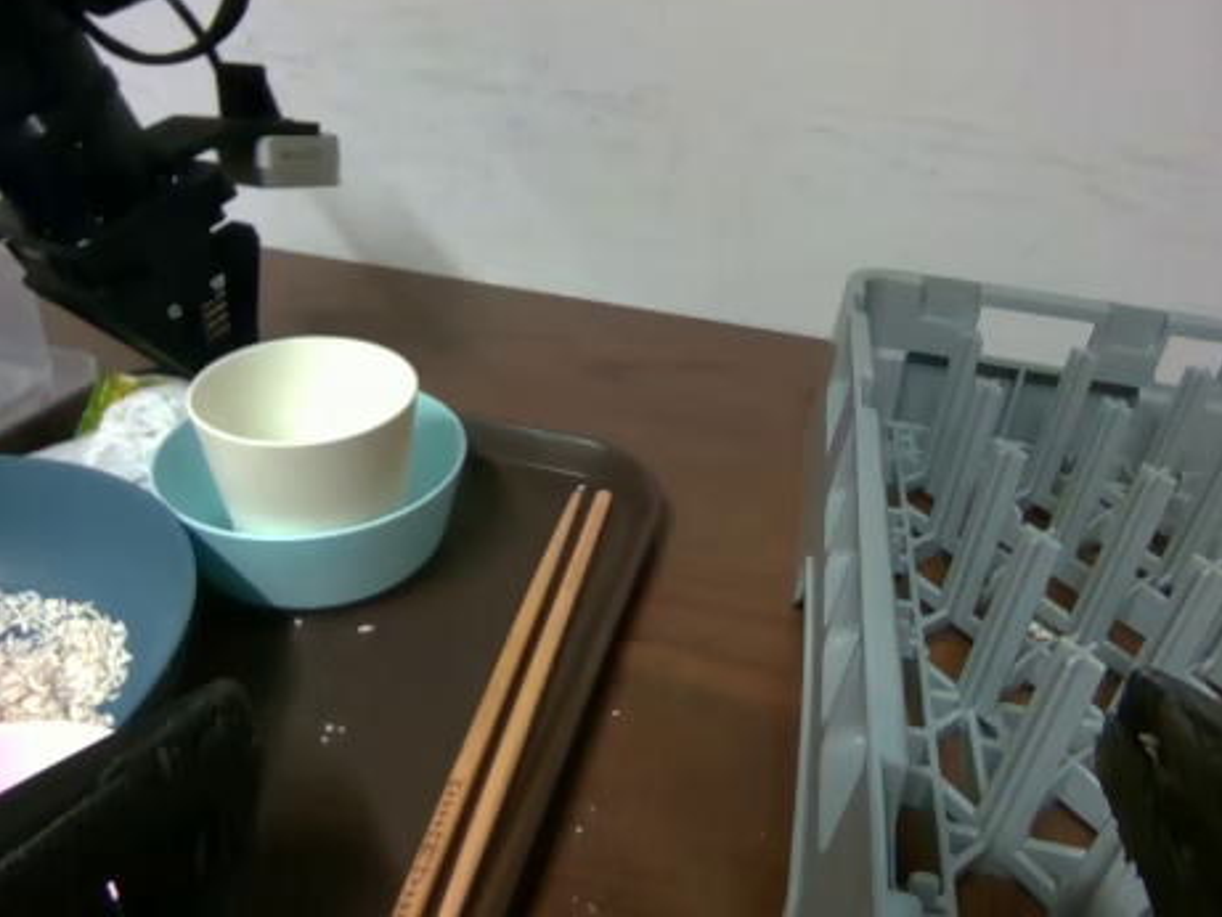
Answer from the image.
Determine the physical width of the white cup at (300, 404). Report lengths in centimeters. Number only.
6.5
Camera distance of the light-blue bowl at (314, 571)? Report lengths in centimeters. Number only.
30.3
